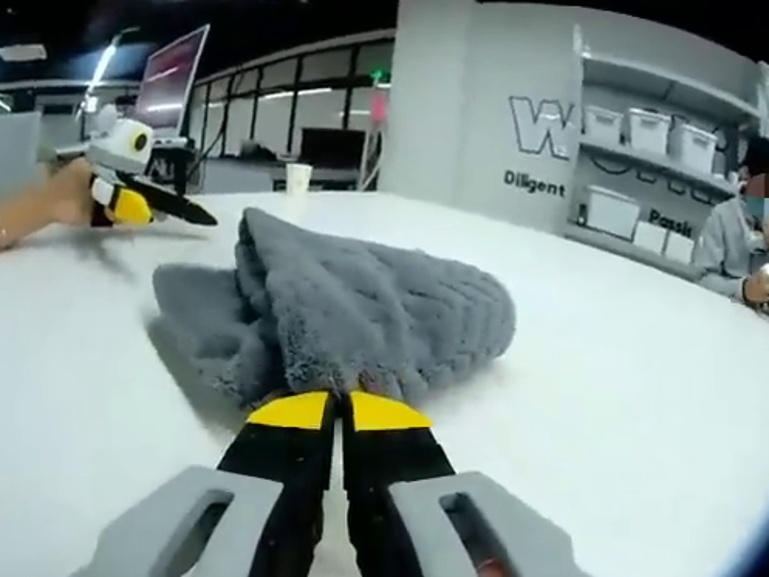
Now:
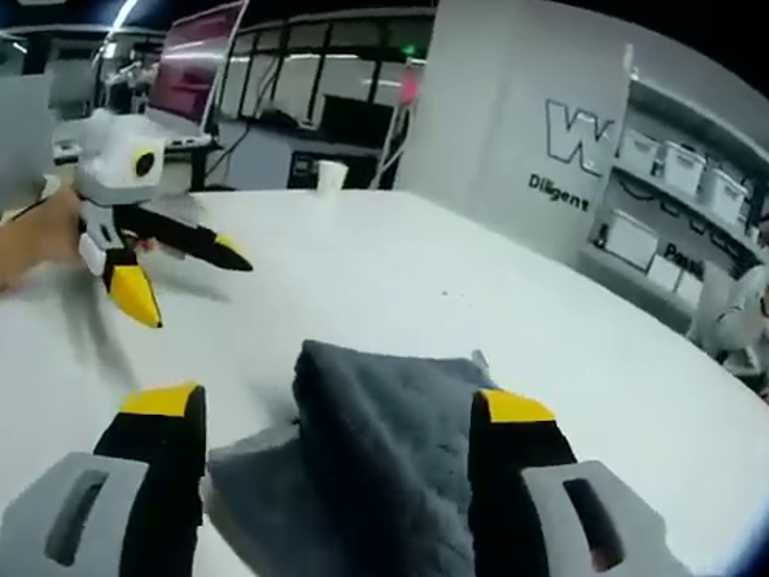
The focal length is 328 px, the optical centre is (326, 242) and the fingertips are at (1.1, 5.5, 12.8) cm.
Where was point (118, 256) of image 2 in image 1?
[123, 186]
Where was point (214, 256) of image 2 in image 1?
[188, 213]
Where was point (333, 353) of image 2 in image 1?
[271, 220]
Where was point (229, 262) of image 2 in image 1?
[200, 218]
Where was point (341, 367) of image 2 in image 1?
[276, 228]
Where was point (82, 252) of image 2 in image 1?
[94, 191]
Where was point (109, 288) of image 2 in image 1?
[114, 209]
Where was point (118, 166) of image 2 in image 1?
[121, 140]
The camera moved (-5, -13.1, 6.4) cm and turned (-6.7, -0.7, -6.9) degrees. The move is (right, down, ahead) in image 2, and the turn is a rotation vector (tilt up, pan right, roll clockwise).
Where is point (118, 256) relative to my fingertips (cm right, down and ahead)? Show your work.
In image 1: (123, 186)
Lens distortion: too large to triangulate
Depth by eye ≈ 20.9 cm
Right of the camera ≈ -15.5 cm
Down from the camera ≈ 1.0 cm
From the fingertips = (right, down, depth) - fingertips = (-15.5, 1.0, 20.9) - (1.1, 5.5, 12.8) = (-16.6, -4.5, 8.1) cm
If I closed now, would that point be between the fingertips? no
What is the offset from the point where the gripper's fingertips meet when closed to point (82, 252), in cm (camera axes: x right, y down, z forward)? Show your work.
In image 1: (94, 191)
Lens distortion: too large to triangulate
Depth by eye ≈ 21.8 cm
Right of the camera ≈ -20.3 cm
Down from the camera ≈ 0.9 cm
From the fingertips = (right, down, depth) - fingertips = (-20.3, 0.9, 21.8) - (1.1, 5.5, 12.8) = (-21.4, -4.6, 9.0) cm
If I closed now, would that point be between the fingertips? no
